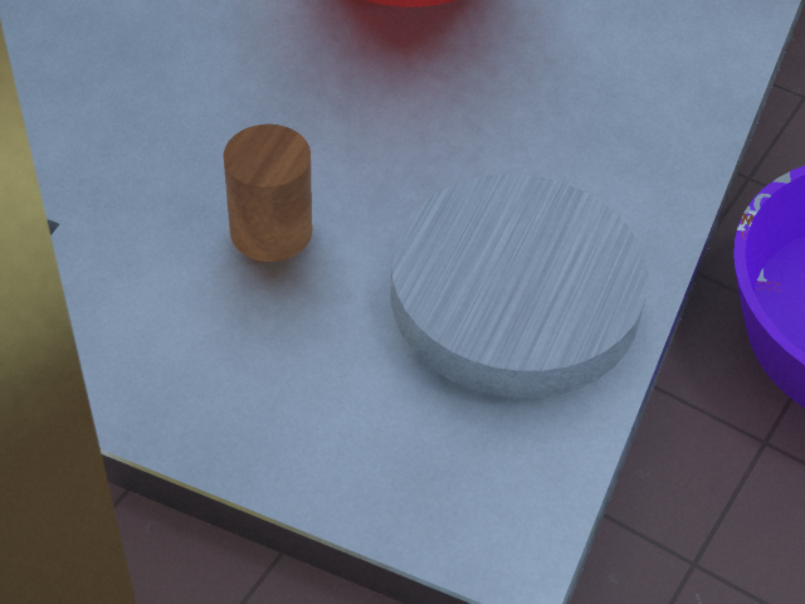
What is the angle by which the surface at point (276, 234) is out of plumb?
about 0 degrees
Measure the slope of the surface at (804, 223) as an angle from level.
about 71 degrees
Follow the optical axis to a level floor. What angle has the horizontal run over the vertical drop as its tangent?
about 39 degrees
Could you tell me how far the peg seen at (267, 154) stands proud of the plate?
about 2 cm
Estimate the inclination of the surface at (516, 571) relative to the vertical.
about 90 degrees
